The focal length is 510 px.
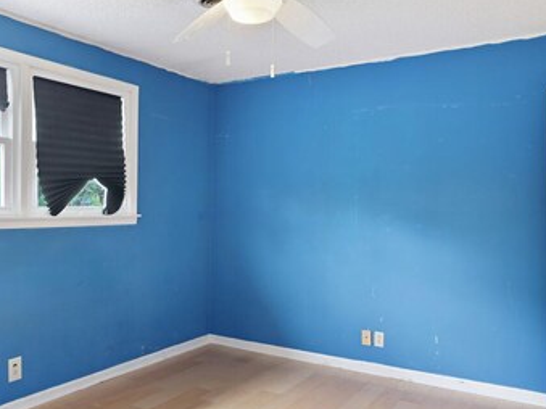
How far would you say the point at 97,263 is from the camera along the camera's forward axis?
11.5ft

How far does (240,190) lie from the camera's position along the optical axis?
15.0 feet

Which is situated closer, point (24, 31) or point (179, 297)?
point (24, 31)

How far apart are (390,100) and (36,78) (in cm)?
249

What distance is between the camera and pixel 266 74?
4.41 m

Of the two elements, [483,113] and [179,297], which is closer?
[483,113]

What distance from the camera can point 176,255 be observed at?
426 centimetres

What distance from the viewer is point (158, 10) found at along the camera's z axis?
2868 mm

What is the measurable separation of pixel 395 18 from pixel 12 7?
7.23 feet

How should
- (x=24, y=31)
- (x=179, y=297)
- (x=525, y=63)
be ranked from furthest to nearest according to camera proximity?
(x=179, y=297) → (x=525, y=63) → (x=24, y=31)

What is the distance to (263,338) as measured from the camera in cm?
444

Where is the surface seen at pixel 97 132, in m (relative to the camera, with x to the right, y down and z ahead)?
(-1.23, -0.50, 3.48)

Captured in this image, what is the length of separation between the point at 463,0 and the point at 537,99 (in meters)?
1.00

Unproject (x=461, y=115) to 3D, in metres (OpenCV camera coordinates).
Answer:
(1.28, -0.61, 3.70)

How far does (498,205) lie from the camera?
3.58 metres

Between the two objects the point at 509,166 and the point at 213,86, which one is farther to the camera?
the point at 213,86

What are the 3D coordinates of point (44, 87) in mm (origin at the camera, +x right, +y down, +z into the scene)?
(-1441, -734, 3099)

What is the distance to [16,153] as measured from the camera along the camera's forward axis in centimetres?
292

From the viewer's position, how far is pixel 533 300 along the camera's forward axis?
3.47 meters

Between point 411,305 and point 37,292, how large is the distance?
8.46 ft

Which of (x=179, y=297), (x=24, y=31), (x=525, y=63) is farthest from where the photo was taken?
(x=179, y=297)

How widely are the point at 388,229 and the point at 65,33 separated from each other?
2646mm

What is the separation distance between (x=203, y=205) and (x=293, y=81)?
1329 mm
